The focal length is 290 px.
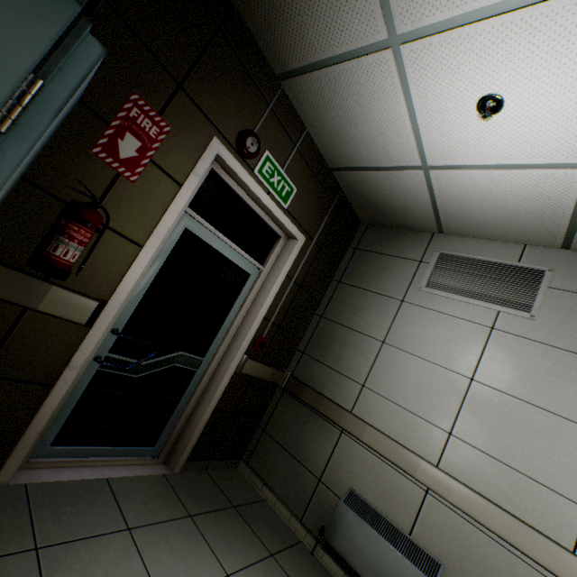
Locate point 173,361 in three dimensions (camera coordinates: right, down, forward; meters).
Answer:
(-0.99, 0.63, 2.49)

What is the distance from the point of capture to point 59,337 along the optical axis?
1.73 m

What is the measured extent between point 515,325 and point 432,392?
2.93 feet

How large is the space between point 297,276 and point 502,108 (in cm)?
208

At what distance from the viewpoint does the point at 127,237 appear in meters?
1.85

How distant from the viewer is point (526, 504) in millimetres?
1989

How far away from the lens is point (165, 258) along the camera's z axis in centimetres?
220

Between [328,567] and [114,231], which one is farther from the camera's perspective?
[328,567]

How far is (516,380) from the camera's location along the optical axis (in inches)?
90.3

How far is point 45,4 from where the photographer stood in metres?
0.77

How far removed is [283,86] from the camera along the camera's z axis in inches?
92.0

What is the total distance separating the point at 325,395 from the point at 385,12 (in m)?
3.04

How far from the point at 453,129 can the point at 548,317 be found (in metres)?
1.70

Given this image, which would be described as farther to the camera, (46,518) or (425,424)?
(425,424)

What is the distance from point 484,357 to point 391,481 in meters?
1.32

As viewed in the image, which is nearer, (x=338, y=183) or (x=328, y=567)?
(x=328, y=567)

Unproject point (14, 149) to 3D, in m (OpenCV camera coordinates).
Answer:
(-0.80, -0.41, 0.84)

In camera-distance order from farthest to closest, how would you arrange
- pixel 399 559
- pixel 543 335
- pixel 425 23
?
pixel 543 335
pixel 399 559
pixel 425 23

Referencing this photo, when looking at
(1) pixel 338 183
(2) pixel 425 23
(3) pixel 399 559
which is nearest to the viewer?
(2) pixel 425 23

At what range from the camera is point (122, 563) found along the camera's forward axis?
5.28ft

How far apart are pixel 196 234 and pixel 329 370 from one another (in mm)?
1978

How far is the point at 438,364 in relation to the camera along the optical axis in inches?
104

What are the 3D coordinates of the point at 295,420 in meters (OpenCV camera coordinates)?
(0.07, 1.44, 3.13)
